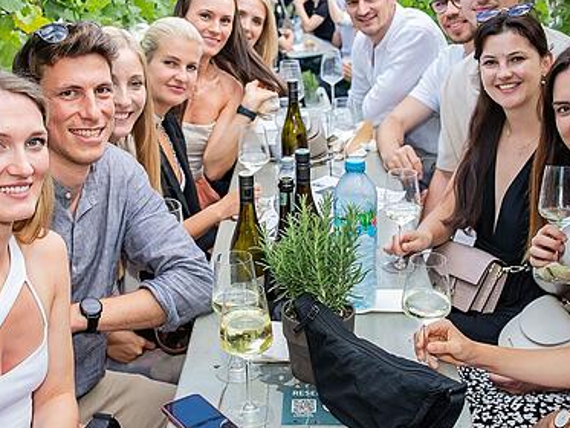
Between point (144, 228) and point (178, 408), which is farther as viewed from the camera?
point (144, 228)

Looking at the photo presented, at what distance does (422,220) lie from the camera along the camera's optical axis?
9.85 ft

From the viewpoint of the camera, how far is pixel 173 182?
3061 millimetres

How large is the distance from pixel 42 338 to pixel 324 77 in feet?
10.0

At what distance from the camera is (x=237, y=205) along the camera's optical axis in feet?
9.69

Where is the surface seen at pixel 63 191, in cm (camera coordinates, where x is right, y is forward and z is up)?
(-55, 234, 6)

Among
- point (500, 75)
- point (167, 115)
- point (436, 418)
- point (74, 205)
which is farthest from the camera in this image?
point (167, 115)

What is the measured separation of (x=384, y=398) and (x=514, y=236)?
1.19 m

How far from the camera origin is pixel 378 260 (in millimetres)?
2563

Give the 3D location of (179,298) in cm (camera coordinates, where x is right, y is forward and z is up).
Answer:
(-25, 228, -20)

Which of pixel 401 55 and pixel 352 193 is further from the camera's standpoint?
pixel 401 55

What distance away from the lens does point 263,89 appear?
3841 millimetres

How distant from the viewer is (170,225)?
2450 mm

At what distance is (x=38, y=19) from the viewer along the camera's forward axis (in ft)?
10.0

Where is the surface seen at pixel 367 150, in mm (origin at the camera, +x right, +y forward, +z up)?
(326, 3709, 251)

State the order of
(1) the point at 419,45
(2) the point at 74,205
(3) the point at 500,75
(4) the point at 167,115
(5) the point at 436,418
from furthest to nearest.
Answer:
1. (1) the point at 419,45
2. (4) the point at 167,115
3. (3) the point at 500,75
4. (2) the point at 74,205
5. (5) the point at 436,418

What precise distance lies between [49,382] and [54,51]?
865 millimetres

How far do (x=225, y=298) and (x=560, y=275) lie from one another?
3.02ft

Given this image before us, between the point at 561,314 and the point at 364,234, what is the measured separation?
53 cm

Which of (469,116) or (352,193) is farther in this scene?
(469,116)

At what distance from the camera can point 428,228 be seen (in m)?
2.81

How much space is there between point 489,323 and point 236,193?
0.93 metres

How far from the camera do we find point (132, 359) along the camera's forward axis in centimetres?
254
